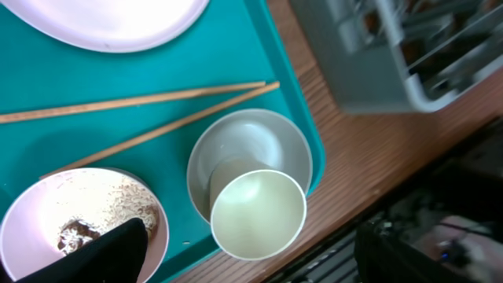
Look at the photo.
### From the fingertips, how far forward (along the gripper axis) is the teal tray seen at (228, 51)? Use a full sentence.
Along the tool axis, the teal tray seen at (228, 51) sits beyond the tool tip by 19.9 centimeters.

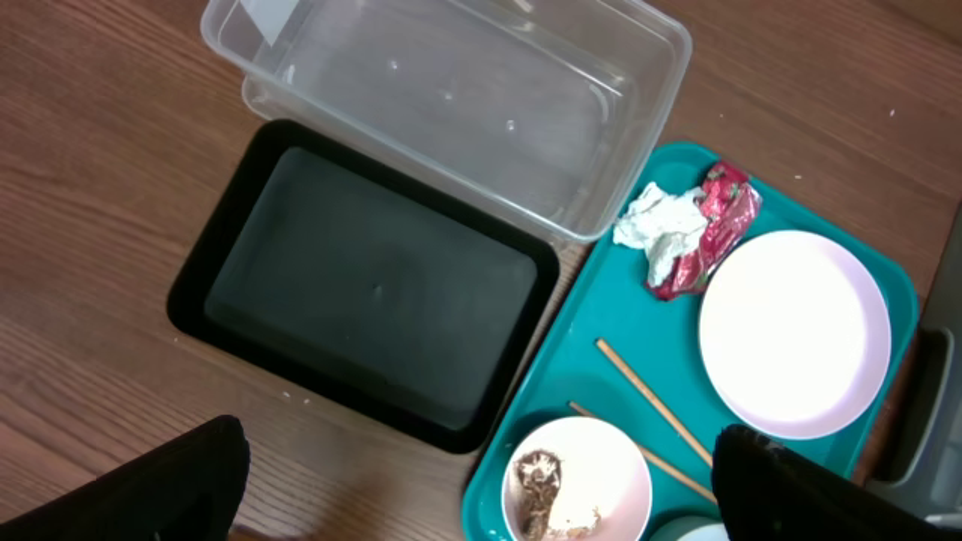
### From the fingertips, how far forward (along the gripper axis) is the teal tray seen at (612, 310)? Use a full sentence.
Along the tool axis, the teal tray seen at (612, 310) sits beyond the tool tip by 31.1 centimeters.

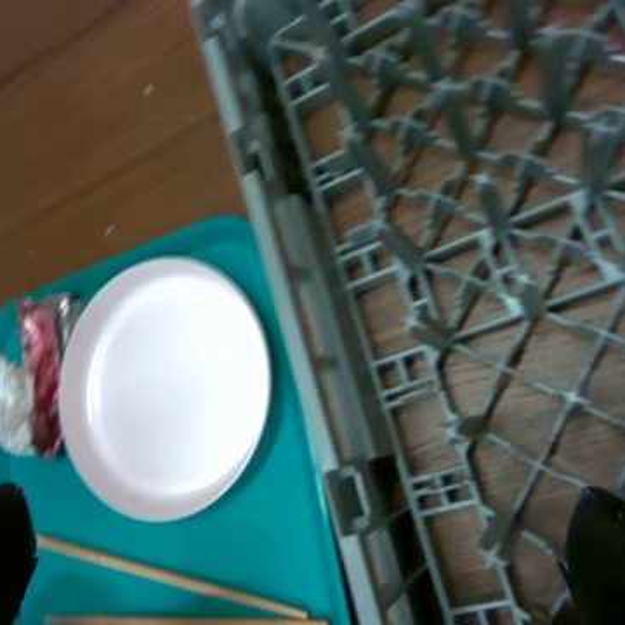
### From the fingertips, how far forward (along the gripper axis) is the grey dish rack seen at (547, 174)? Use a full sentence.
Along the tool axis, the grey dish rack seen at (547, 174) sits beyond the tool tip by 25.3 centimeters.

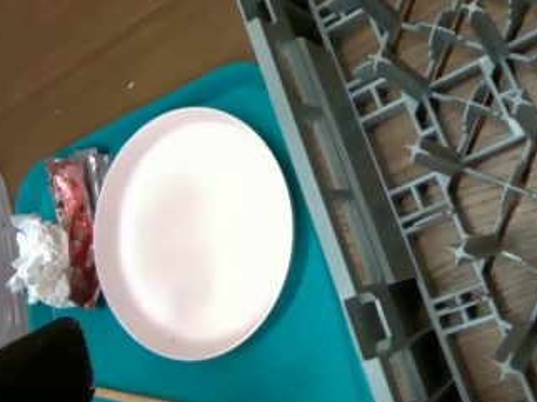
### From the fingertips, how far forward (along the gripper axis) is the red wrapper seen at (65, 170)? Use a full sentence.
Along the tool axis, the red wrapper seen at (65, 170) sits beyond the tool tip by 33.4 centimeters.

